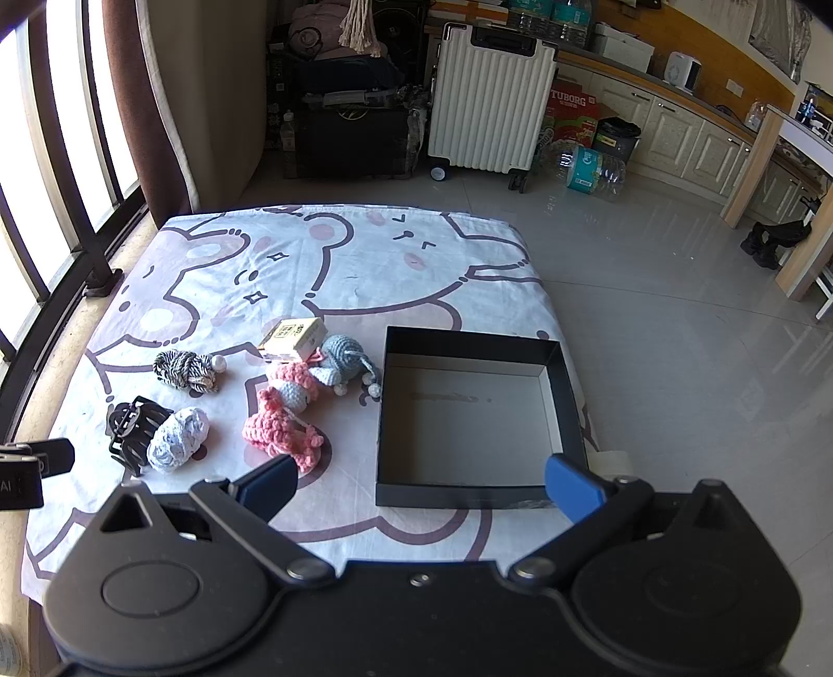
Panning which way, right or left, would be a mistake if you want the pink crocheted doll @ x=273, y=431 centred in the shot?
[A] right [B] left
A
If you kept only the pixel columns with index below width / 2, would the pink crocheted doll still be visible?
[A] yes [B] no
A
